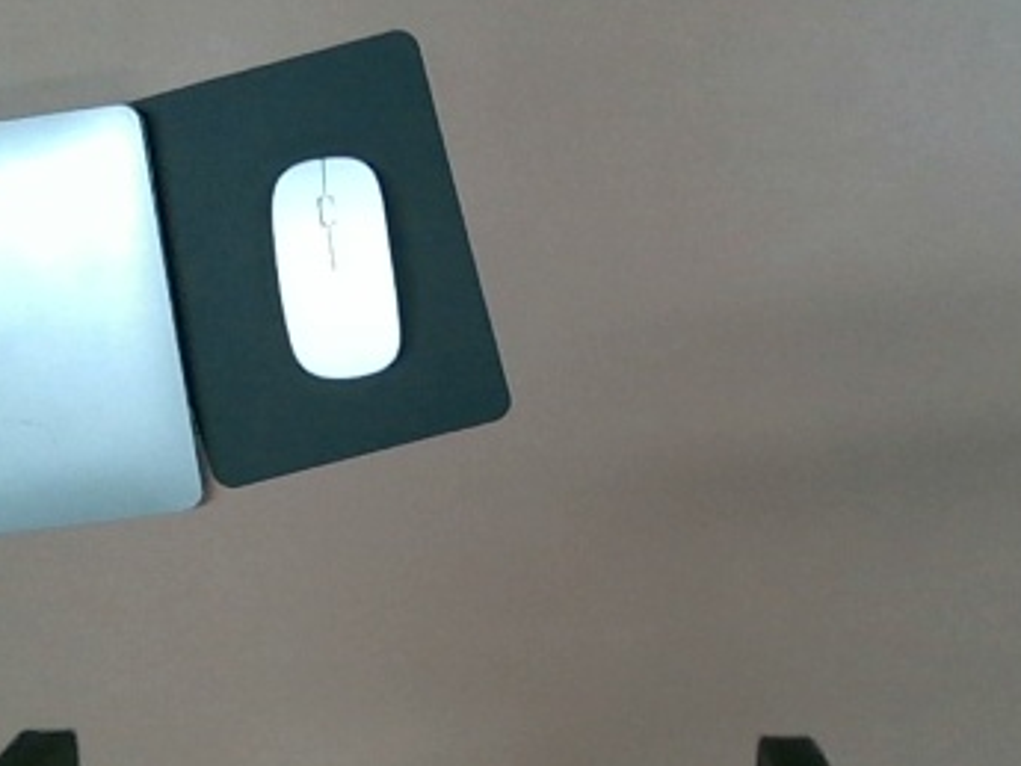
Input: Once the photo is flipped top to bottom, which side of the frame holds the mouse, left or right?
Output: left
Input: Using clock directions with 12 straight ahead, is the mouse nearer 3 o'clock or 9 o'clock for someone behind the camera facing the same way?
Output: 9 o'clock
